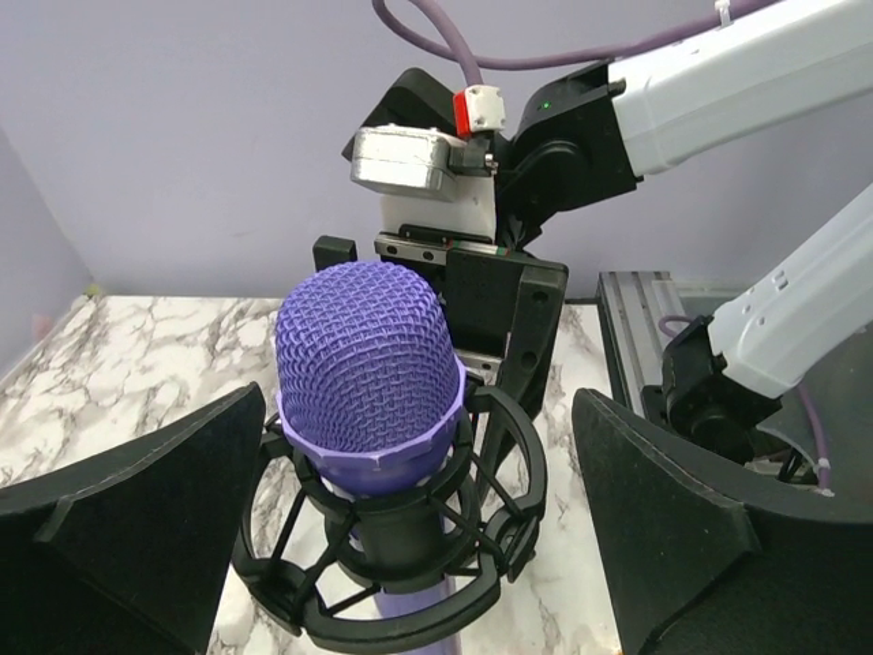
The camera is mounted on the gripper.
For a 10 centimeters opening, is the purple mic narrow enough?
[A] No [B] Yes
B
